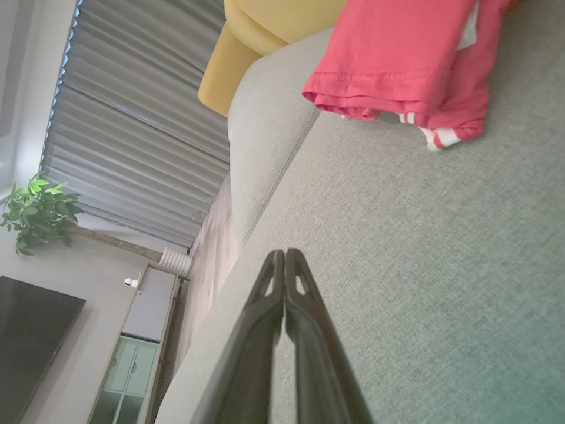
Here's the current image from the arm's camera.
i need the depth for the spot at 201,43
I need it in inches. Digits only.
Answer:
127.4
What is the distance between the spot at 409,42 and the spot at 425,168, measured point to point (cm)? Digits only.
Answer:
7.2
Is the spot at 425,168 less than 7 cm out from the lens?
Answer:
Nope.
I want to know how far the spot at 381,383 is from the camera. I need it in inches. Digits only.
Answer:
5.8
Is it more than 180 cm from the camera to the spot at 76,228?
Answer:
Yep.
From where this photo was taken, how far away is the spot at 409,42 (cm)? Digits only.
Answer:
17.1
